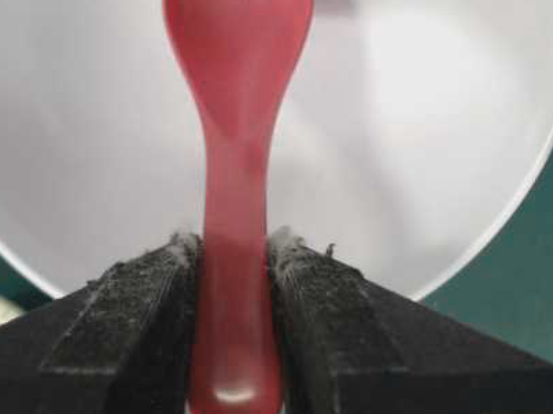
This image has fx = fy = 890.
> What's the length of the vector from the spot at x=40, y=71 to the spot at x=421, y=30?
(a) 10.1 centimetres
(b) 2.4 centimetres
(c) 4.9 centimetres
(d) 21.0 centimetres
a
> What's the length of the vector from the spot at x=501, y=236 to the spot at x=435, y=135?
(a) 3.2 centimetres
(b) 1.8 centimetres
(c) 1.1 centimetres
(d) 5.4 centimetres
d
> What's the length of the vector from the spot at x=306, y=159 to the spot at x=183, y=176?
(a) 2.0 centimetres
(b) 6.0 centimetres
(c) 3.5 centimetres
c
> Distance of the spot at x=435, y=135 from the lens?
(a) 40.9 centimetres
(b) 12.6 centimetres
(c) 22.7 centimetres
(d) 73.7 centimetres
c
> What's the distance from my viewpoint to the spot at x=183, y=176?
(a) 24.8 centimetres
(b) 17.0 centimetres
a
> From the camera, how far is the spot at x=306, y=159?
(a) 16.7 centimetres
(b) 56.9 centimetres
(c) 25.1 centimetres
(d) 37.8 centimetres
c
